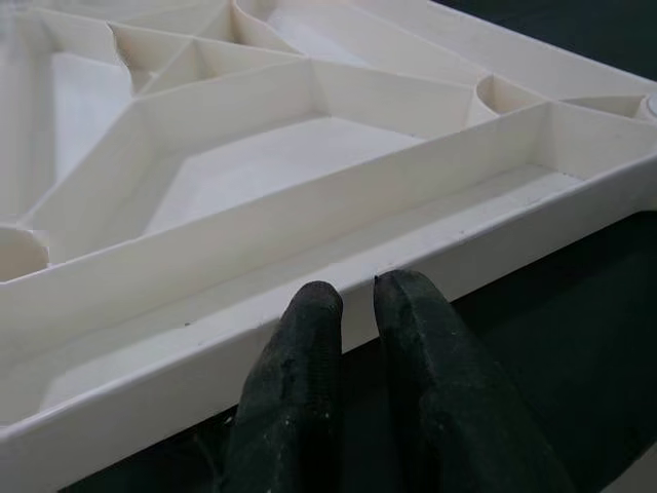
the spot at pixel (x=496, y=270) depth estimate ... 12.9 centimetres
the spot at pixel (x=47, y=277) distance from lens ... 11.2 centimetres
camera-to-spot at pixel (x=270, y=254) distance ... 14.3 centimetres
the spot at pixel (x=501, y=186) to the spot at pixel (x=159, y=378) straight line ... 14.1 centimetres
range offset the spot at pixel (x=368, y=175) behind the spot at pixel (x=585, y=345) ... 2.2 centimetres
